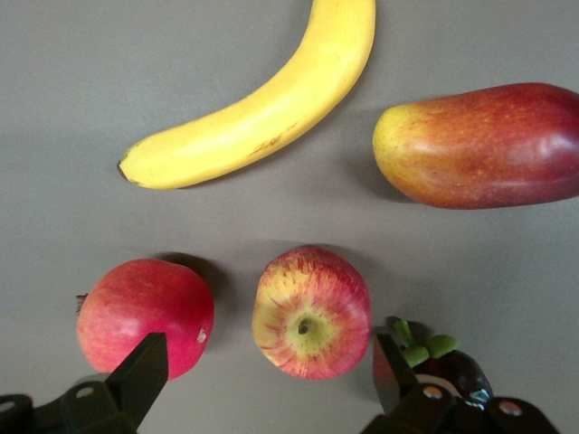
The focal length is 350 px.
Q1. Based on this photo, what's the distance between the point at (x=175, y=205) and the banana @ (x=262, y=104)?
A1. Approximately 10.0 cm.

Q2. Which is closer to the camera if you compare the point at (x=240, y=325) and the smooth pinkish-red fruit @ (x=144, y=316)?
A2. The smooth pinkish-red fruit @ (x=144, y=316) is nearer.

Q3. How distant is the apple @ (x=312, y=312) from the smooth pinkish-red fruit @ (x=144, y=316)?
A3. Around 9.2 cm.

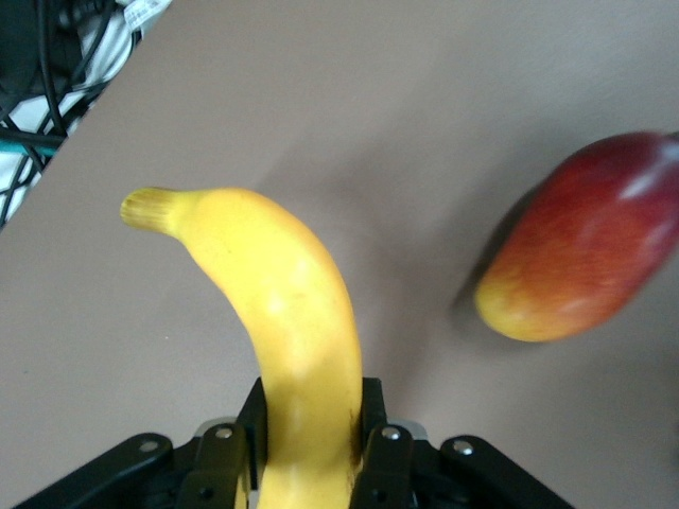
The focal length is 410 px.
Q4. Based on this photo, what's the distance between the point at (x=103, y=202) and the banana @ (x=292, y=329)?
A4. Approximately 22.4 cm.

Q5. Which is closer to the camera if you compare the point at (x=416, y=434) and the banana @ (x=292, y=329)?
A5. The banana @ (x=292, y=329) is nearer.

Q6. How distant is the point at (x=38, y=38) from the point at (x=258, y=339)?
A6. Around 28.7 cm.

